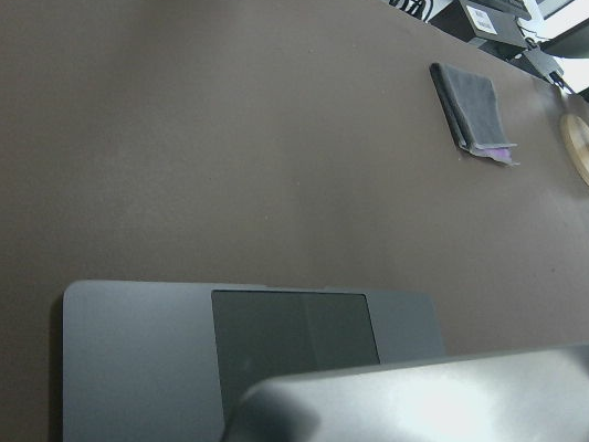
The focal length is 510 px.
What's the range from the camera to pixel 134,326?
278 mm.
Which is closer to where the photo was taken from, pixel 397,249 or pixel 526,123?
Pixel 397,249.
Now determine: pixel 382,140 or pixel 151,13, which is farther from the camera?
Pixel 382,140.
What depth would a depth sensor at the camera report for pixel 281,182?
400 mm.
